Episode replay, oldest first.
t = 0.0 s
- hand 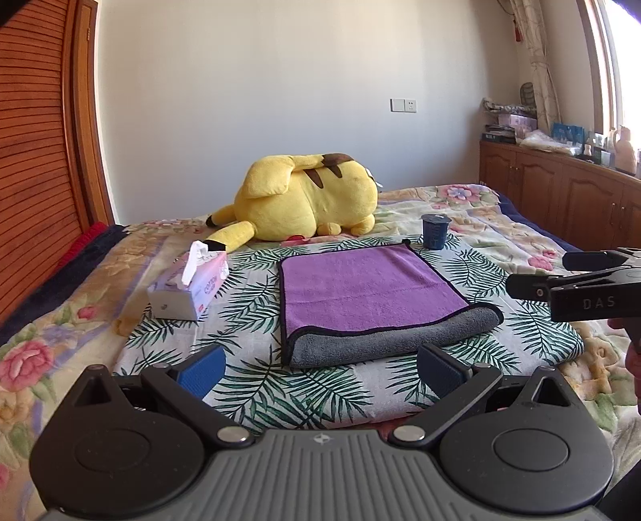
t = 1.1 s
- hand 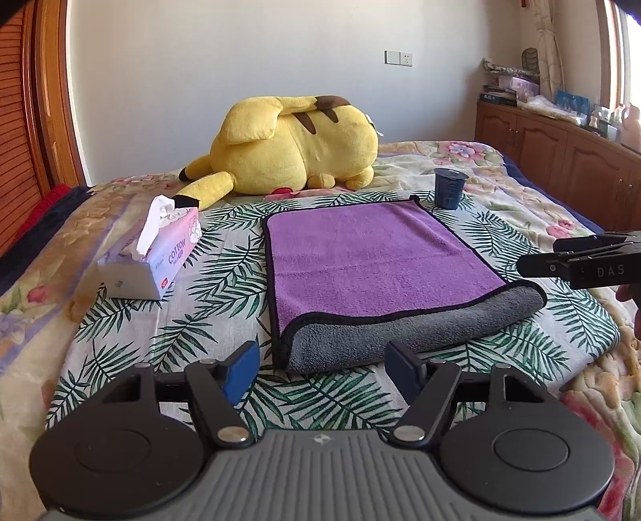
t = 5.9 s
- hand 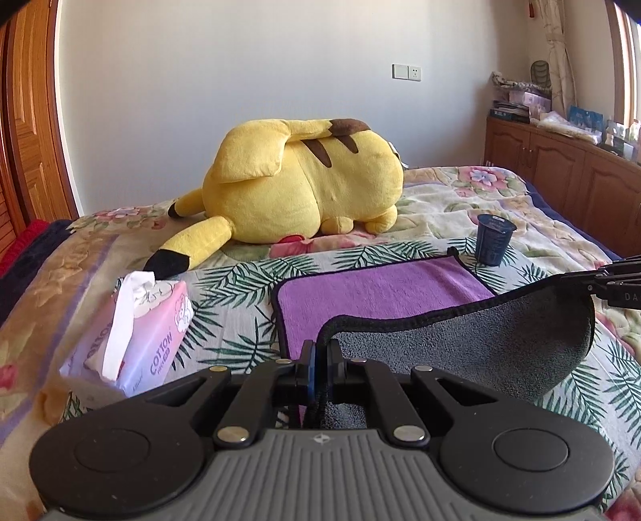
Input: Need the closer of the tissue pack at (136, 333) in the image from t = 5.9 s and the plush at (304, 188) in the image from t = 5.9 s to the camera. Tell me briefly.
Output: The nearer one is the tissue pack.
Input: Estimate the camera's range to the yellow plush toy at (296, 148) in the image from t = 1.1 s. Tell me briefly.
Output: Estimated at 57.7 centimeters.
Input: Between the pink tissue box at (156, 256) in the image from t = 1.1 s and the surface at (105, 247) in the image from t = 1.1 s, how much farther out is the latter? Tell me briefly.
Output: 13.6 centimeters, approximately.
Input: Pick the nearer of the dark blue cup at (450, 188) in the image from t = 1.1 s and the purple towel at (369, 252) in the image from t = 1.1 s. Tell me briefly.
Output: The purple towel, by the look of it.
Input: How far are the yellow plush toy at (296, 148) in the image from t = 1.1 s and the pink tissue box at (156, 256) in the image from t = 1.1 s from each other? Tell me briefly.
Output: I get 39.9 centimeters.
